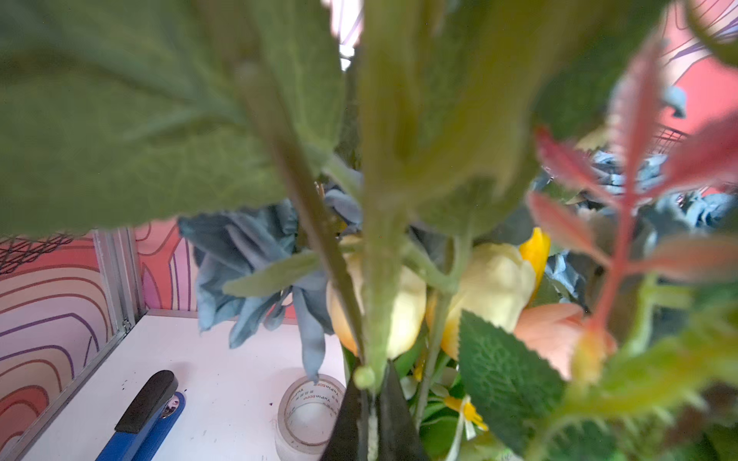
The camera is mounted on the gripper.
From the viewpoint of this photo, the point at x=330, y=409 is 38.5 cm away.
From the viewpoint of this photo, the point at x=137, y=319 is 47.1 cm away.
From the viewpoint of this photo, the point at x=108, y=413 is 32.8 cm away.
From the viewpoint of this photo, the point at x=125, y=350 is 39.9 cm away.
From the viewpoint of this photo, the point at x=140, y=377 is 37.1 cm away.
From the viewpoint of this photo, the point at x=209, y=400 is 36.5 cm away.
